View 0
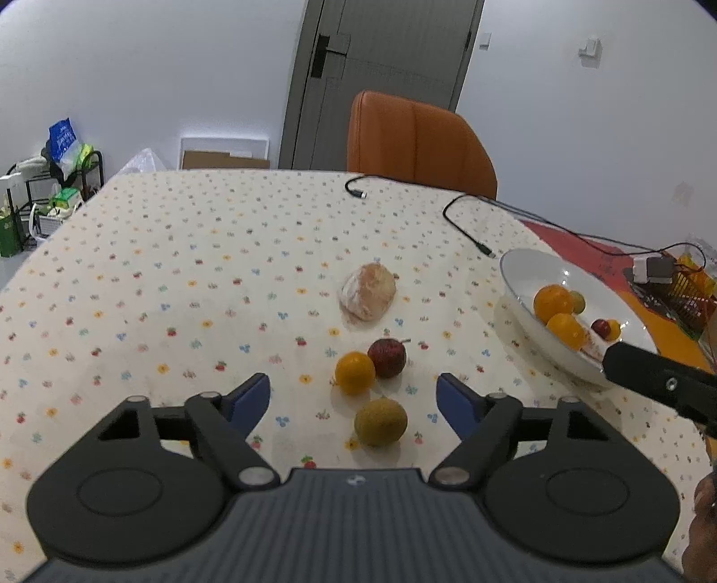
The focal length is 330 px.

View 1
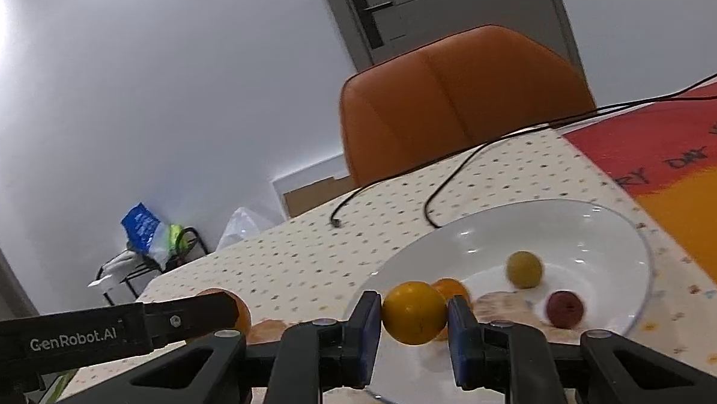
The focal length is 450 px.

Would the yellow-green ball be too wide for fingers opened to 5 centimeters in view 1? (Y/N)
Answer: N.
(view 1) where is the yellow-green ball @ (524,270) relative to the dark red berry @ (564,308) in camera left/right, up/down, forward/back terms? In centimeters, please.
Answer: Left by 1.3 centimeters, up by 1.5 centimeters, forward by 5.2 centimeters.
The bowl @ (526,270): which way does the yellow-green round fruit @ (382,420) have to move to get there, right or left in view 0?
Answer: Right.
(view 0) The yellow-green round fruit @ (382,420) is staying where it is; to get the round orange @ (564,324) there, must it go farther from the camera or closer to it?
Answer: Closer.
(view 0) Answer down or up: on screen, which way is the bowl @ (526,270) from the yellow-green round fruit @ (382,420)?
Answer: Up.
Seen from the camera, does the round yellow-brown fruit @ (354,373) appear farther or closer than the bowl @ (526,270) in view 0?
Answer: Closer.
